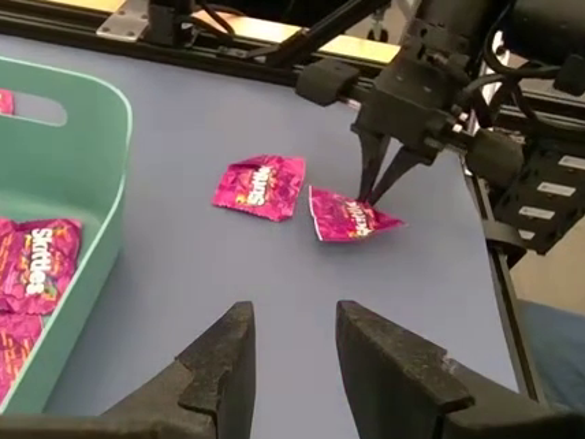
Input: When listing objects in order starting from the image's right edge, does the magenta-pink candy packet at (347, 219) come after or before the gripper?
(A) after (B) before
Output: (B) before
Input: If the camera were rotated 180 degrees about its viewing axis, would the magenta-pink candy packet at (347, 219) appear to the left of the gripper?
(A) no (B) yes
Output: (B) yes
